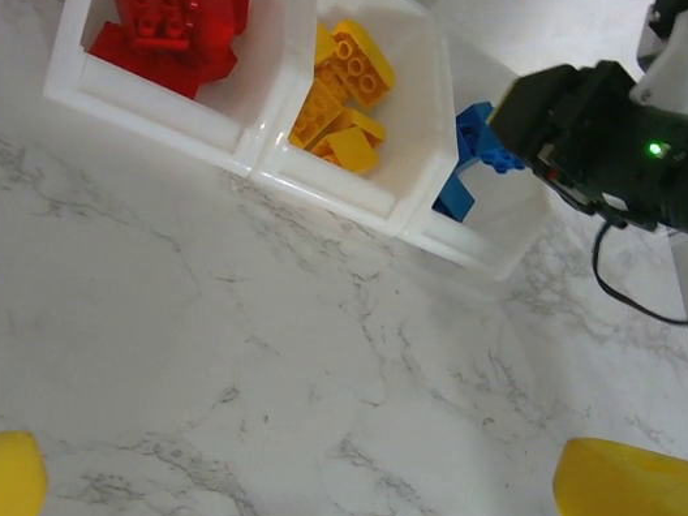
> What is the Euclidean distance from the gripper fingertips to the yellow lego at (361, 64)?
376 mm.
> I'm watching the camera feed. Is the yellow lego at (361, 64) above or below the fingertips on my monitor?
Above.
